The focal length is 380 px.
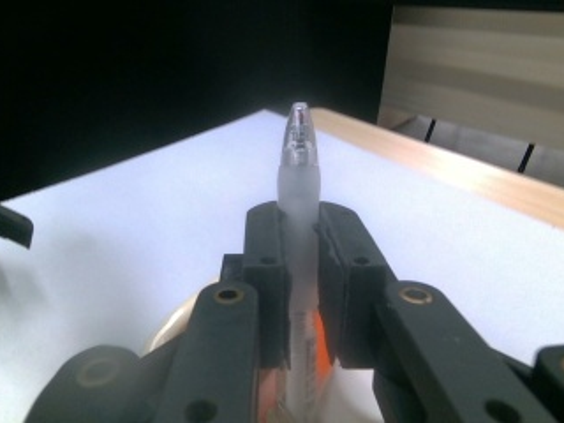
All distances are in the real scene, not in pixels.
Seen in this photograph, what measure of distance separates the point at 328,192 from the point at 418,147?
17.7 cm

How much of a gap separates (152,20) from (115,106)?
201 mm

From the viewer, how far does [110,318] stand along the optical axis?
26.6 cm

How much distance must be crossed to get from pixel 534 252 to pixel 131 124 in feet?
2.673

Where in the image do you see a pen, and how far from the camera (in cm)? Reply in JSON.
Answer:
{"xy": [296, 177], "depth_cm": 9.5}

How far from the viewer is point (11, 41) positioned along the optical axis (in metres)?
0.674

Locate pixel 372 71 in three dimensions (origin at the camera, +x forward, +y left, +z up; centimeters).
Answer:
(123.3, -28.8, 44.7)

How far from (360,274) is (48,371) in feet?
0.803

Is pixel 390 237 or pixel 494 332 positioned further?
pixel 390 237

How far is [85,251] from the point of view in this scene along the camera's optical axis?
33.0 centimetres

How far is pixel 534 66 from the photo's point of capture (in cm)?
117.9

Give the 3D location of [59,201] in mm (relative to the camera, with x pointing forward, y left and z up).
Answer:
(402, 242, 10)

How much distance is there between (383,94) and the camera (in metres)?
1.615

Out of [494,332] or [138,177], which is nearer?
[494,332]

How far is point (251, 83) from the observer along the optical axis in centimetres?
99.7

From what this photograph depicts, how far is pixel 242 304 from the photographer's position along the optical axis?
0.218ft

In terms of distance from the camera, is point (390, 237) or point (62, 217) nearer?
point (390, 237)

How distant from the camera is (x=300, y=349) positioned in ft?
0.299
